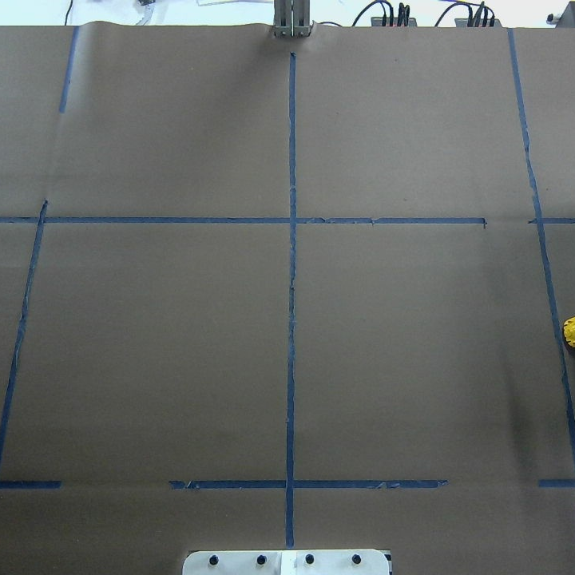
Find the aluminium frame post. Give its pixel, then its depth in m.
(291, 17), 0.993 m
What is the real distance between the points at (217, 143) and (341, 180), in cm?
22.0
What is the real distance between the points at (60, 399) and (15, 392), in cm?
6.6
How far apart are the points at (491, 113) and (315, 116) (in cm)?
30.8
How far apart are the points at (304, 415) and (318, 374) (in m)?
0.062
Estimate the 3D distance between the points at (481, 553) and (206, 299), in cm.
51.7
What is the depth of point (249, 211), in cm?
90.1
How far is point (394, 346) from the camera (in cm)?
82.7
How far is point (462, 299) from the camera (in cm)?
85.6
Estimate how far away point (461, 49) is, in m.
1.024
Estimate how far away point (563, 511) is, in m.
0.747
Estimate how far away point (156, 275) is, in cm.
86.1
